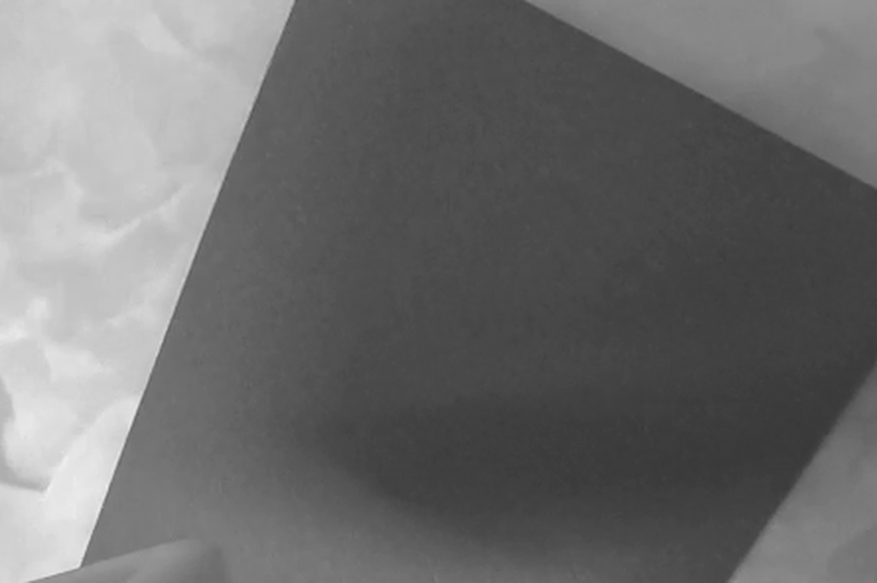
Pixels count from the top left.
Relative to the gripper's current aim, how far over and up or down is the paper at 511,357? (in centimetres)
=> 0.6 centimeters left / 1.7 centimeters up
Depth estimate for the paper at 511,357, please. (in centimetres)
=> approx. 10.8 centimeters
